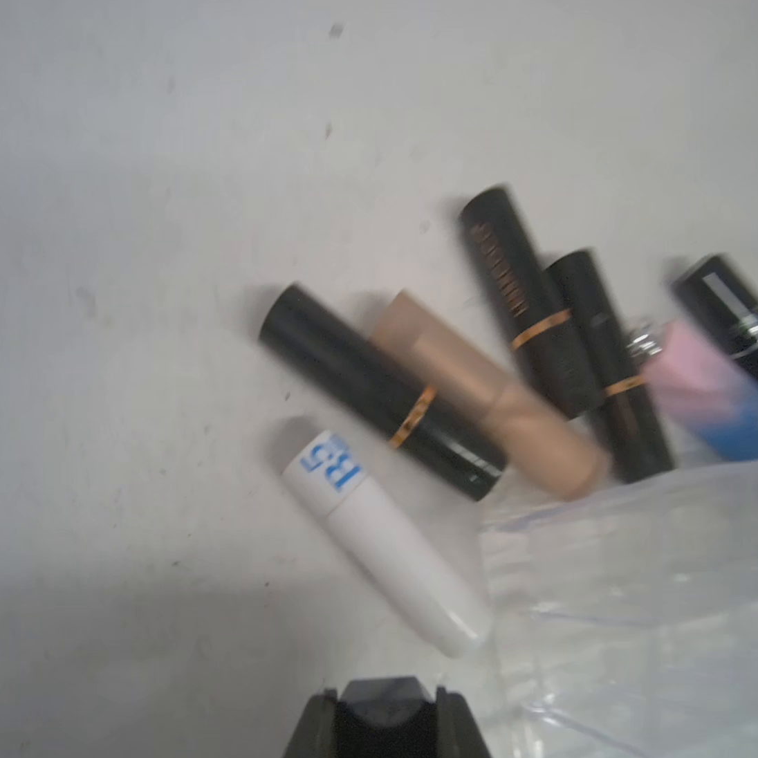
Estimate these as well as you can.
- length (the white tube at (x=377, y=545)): 3 inches
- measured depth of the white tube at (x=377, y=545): 5 inches
